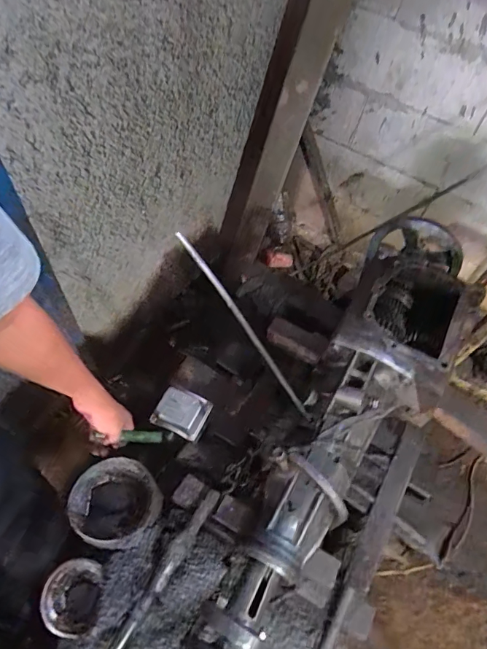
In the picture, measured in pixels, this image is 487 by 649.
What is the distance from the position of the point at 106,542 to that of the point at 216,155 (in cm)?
116.2

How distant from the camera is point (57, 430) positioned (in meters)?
1.305

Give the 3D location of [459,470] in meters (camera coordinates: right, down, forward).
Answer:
(0.674, 0.456, 1.293)

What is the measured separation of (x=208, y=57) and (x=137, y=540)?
1.118 meters

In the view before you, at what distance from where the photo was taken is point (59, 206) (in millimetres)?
942

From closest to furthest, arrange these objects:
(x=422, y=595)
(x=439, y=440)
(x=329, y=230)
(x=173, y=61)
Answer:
(x=173, y=61) < (x=422, y=595) < (x=439, y=440) < (x=329, y=230)

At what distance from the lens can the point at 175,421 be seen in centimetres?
67.8

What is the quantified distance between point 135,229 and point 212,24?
0.555 metres

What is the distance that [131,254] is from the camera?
125.1 cm

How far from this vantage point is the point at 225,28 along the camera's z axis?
42.62 inches

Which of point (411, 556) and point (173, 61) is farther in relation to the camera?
point (411, 556)

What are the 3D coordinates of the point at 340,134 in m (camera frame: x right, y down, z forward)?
(0.337, -0.662, 1.445)

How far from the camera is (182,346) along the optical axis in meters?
1.534

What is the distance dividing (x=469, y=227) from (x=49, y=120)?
130.9 cm

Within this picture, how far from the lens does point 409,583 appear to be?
113.1 cm

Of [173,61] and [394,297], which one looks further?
[173,61]

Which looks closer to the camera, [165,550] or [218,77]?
[165,550]

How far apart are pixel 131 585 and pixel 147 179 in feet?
3.163

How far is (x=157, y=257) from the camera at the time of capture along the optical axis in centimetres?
138.1

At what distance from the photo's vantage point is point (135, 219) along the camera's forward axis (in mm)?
1183

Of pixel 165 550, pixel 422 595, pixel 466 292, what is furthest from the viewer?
pixel 422 595

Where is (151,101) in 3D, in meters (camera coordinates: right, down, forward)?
(-0.224, -0.540, 1.005)

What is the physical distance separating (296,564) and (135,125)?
3.199ft
